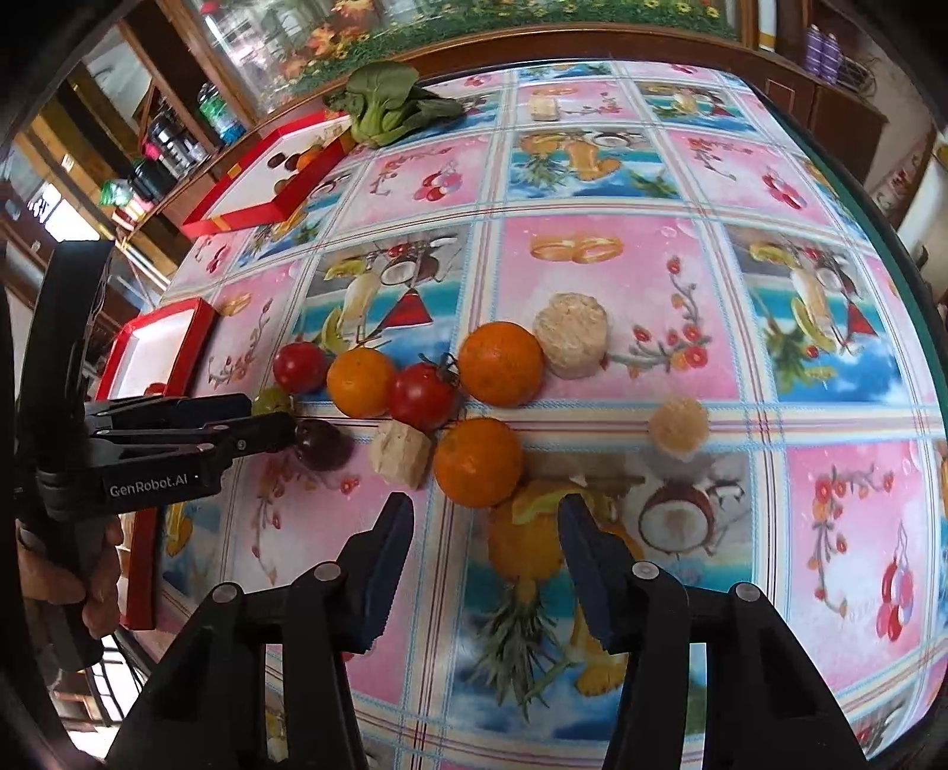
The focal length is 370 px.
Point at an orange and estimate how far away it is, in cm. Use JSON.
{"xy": [498, 359], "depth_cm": 14.1}
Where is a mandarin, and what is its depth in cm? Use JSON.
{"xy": [360, 375], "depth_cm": 15.8}
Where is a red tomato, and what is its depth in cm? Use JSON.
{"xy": [301, 365], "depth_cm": 17.6}
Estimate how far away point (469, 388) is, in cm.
15.0
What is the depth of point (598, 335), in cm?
14.1
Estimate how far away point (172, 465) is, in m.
0.094
